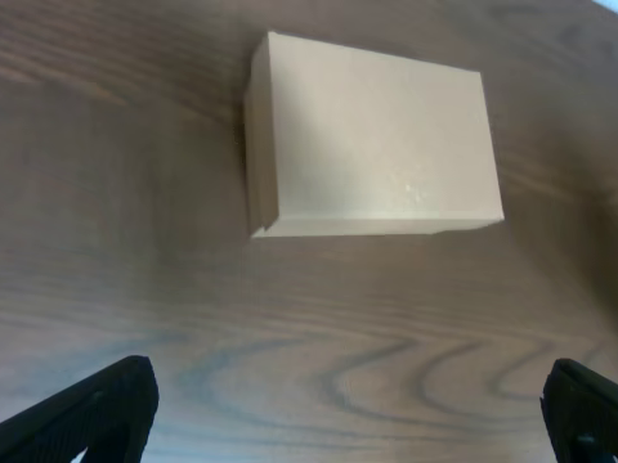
Of the surface at column 506, row 328 and the surface at column 45, row 127, the one farther from the camera is the surface at column 506, row 328.
Between the surface at column 376, row 273 and the surface at column 492, row 107, the object deeper in the scene is the surface at column 492, row 107.
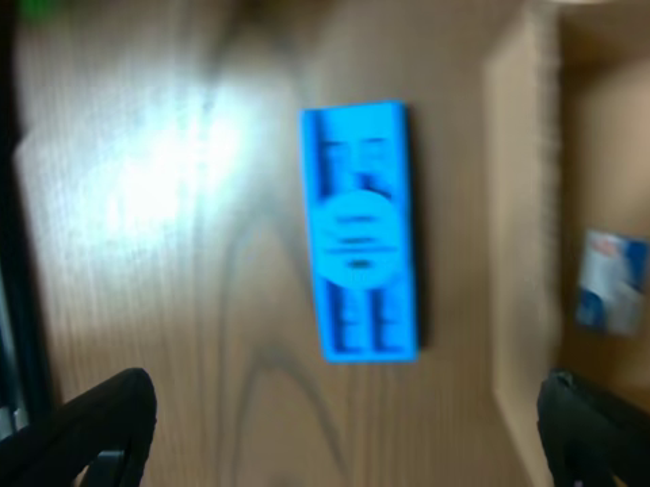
Between the surface at column 298, row 58 and the surface at column 90, row 332, the object deeper in the scene is the surface at column 90, row 332.
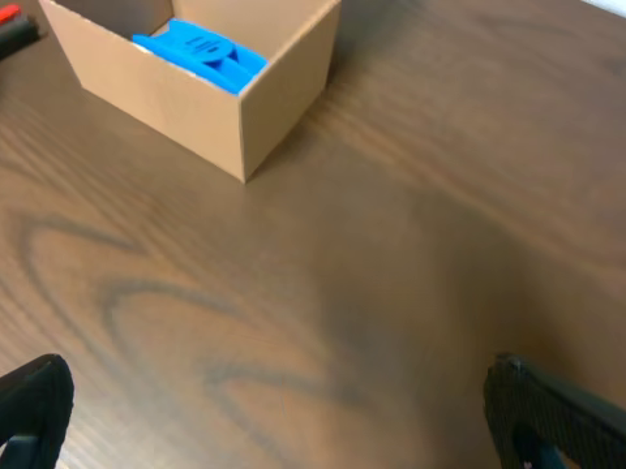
Between the surface at column 144, row 20 and the surface at column 189, row 193, the object deeper in the scene is the surface at column 144, row 20.
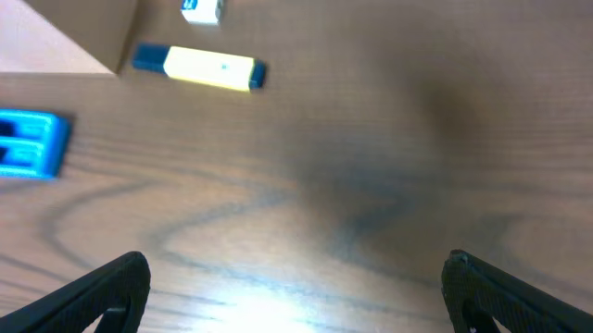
Between the surface at column 185, row 277 and the surface at column 193, row 18, the object deeper in the scene is the surface at column 193, row 18.
